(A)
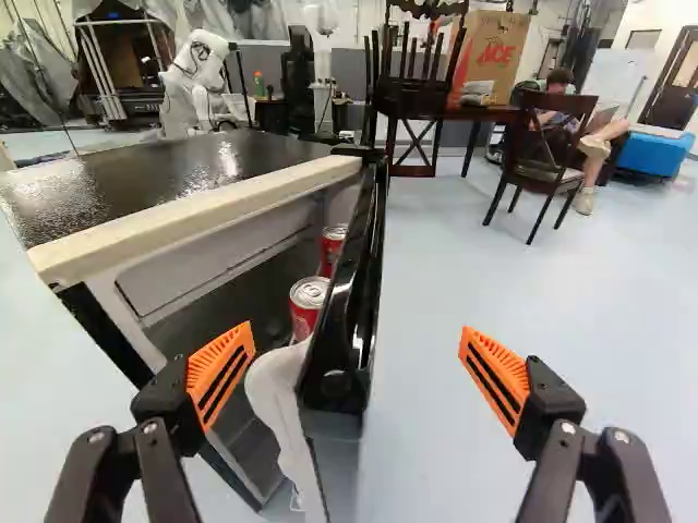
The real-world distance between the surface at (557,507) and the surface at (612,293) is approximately 6.4 feet.
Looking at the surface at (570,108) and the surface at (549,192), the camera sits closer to the surface at (570,108).
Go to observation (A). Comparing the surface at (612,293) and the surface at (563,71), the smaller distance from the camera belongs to the surface at (612,293).
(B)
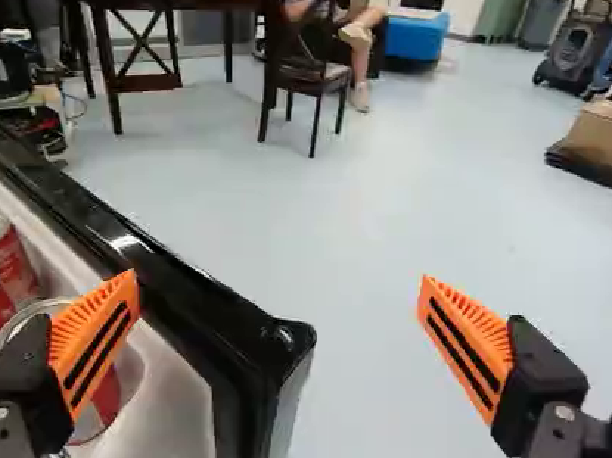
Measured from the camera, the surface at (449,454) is 3.0 feet away.
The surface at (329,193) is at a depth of 5.8 feet.
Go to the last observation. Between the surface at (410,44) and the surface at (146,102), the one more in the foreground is the surface at (146,102).
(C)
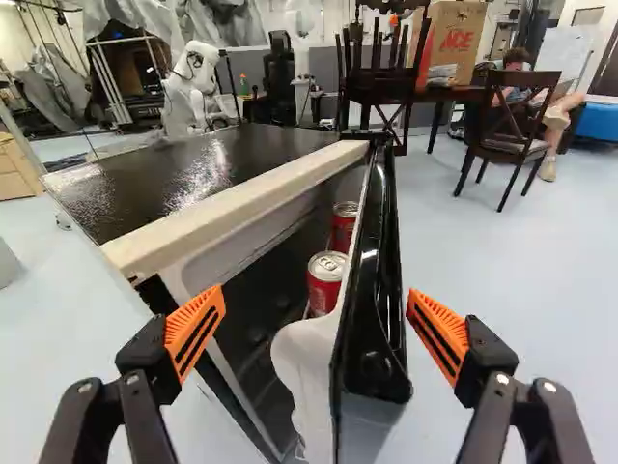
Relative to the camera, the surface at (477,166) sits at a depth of 8.3 feet.
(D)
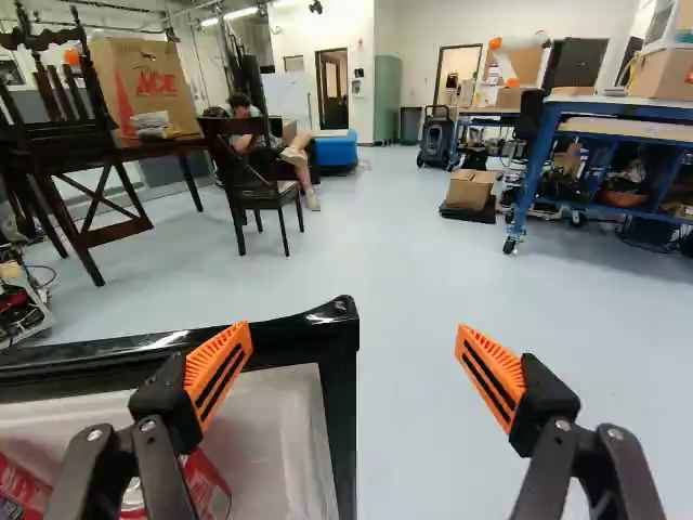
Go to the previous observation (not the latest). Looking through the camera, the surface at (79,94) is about 18.2 feet away.
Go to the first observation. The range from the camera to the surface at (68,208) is 0.9 feet.
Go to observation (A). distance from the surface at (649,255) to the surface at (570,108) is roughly 4.1 feet
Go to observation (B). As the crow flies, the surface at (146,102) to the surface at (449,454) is 8.7 feet.
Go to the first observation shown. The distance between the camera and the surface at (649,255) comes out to 5.9 feet.
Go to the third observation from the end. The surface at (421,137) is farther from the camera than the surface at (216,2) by 2.0 feet.
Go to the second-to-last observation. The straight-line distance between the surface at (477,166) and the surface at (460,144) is 3.2 feet.
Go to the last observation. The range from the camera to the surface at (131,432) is 0.3 feet.
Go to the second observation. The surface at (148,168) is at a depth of 5.8 feet.
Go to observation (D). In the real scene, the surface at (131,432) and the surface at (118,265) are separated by 7.8 feet, point to point.
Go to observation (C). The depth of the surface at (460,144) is 10.8 feet.
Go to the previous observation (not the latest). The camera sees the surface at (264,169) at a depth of 1.1 feet.
